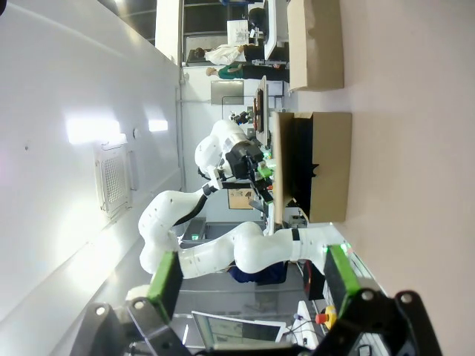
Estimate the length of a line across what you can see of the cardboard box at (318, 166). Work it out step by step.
True size ≈ 16.2 cm
Edges: (276, 167), (349, 166)
Apparent size = sqrt((349 - 276)^2 + (167 - 166)^2) = 73 px
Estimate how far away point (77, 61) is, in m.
2.10
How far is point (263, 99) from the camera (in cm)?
223.1
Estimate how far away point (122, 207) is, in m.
3.18
